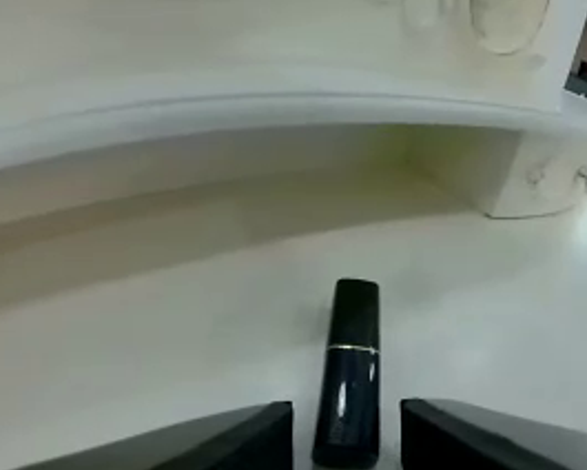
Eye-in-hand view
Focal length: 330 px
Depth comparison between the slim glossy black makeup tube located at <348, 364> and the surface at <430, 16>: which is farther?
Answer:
That's the surface at <430, 16>.
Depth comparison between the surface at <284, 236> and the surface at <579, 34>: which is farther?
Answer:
That's the surface at <579, 34>.
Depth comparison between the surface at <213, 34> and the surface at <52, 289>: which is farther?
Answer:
That's the surface at <213, 34>.
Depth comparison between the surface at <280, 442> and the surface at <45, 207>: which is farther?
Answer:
That's the surface at <45, 207>.
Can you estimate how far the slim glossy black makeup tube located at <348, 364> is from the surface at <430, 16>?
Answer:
257mm or so.
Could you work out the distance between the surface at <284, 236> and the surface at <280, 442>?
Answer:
About 126mm apart.
